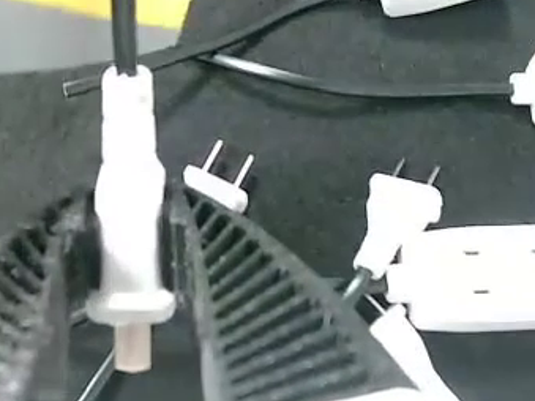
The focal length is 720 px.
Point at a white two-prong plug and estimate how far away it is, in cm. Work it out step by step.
Location: (128, 194)
Edge pixels: (130, 74), (130, 371)
Span in pixels = 371 − 74 = 297 px
Physical span ≈ 5.4 cm
Distance from the camera = focal length × physical span / span in pixels = 720 × 5.4 / 297 = 13.1 cm
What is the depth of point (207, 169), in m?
0.262
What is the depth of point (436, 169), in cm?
25.6
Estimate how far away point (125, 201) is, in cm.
12.2
